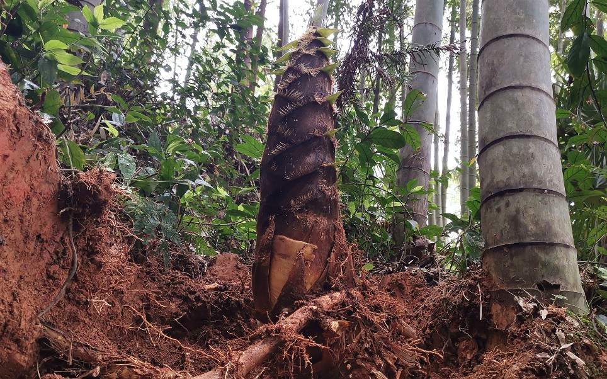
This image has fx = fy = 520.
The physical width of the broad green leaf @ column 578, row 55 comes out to 0.038 m.
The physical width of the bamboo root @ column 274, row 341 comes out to 0.025 m.
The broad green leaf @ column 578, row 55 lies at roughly 0.888 m from the camera.
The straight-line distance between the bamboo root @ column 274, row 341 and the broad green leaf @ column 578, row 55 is 0.704 m.
